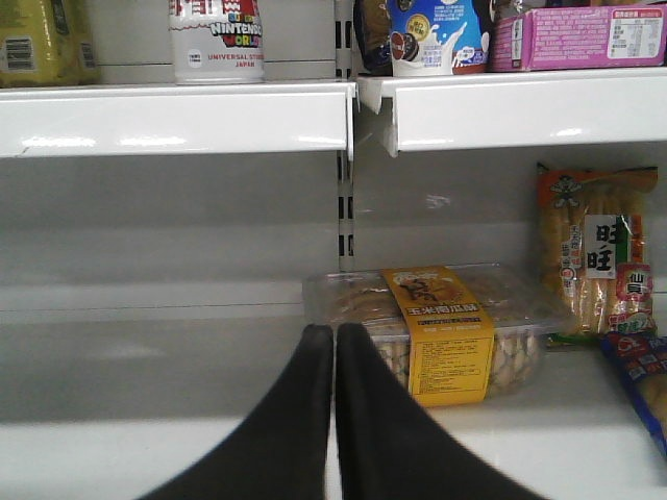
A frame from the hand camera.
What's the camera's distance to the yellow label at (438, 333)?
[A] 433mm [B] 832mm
A
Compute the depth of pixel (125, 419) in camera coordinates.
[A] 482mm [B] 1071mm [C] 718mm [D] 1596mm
A
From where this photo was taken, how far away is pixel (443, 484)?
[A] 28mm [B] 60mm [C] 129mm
B
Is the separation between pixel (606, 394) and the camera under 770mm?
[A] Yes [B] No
A
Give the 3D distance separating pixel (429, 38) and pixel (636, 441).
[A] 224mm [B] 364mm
B
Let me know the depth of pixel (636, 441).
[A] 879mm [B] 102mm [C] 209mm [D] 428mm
D
